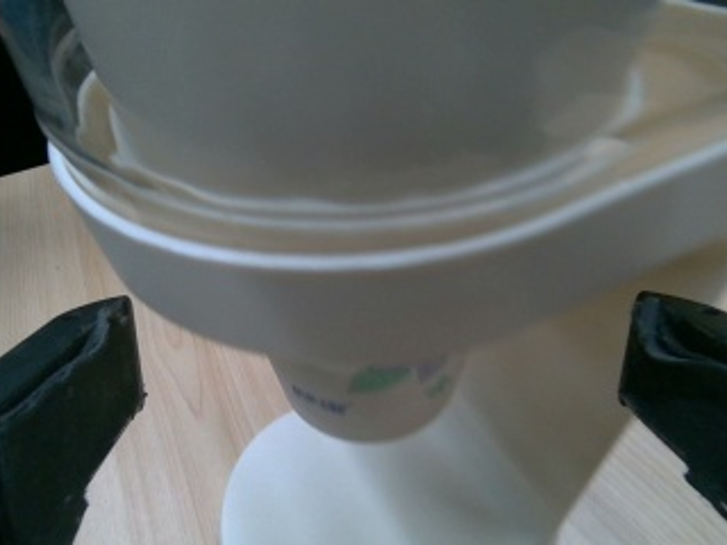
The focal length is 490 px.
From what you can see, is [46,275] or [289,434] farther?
[46,275]

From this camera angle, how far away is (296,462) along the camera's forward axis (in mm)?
216

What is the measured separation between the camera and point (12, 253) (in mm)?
338

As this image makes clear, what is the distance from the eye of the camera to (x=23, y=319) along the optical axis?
11.49 inches

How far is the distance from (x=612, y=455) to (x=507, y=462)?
0.06 m

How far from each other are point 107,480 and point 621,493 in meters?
0.23

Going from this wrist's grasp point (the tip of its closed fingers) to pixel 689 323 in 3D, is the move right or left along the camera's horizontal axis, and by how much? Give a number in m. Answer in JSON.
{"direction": "right", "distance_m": 0.047}

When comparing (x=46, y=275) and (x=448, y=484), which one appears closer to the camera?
(x=448, y=484)

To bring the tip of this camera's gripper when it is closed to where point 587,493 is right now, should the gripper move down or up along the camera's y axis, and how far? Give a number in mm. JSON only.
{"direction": "down", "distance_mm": 86}

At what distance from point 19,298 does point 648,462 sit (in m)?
0.36

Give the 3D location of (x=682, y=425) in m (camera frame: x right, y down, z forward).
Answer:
(0.047, 0.023, 0.075)

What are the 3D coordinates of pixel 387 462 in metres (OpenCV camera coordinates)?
(0.010, 0.083, 0.215)

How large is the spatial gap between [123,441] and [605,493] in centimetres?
22.1

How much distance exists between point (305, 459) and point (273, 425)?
0.02 metres

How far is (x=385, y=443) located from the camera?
22.0 cm

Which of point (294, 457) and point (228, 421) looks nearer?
point (294, 457)

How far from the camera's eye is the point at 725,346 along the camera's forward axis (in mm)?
71

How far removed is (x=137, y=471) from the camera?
22.2cm

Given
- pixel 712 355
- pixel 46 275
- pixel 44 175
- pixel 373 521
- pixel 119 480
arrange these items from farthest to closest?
pixel 44 175
pixel 46 275
pixel 119 480
pixel 373 521
pixel 712 355

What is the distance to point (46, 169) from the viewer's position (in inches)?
16.37

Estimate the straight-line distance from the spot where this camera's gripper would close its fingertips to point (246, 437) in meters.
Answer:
0.15

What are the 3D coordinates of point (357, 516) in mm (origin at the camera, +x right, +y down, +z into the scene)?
(-3, 99, 199)

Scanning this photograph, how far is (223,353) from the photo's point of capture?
0.891 ft

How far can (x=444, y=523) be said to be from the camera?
19.5cm

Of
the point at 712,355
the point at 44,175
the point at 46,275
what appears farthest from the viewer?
the point at 44,175

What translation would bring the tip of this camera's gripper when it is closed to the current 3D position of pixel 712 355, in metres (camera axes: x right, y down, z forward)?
(0.047, 0.003, -0.040)

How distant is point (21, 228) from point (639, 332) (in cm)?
41.3
